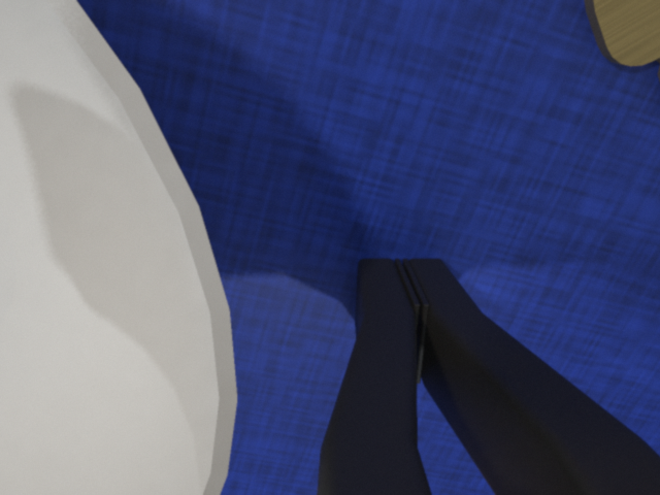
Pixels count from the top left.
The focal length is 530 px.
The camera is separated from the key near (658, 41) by 5.0 inches.
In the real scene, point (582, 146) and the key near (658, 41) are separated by 1.1 inches, point to point.
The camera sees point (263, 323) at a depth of 5.9 inches.
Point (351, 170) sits 5.3 inches from the camera.
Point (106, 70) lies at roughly 2.5 inches from the camera.
